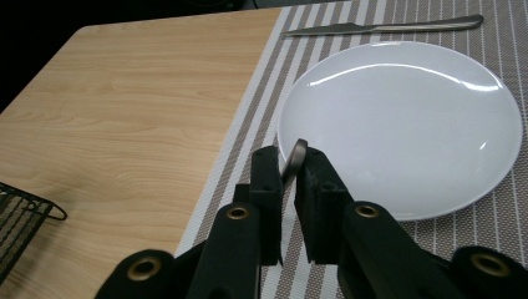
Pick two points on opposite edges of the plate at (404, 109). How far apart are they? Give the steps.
True size ≈ 19.7 cm
Opposite edges: (313, 68), (500, 181)
Apparent size = √((500 − 313)² + (181 − 68)²) = 218 px
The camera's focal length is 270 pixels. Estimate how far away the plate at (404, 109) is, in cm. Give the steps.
Depth = focal length × true size / apparent size = 270 × 19.7 / 218 = 24.4 cm
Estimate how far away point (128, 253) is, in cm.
27.4
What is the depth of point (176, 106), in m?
0.371
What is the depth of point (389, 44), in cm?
29.0
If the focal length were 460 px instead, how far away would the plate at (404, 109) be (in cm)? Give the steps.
Depth = focal length × true size / apparent size = 460 × 19.7 / 218 = 41.6 cm
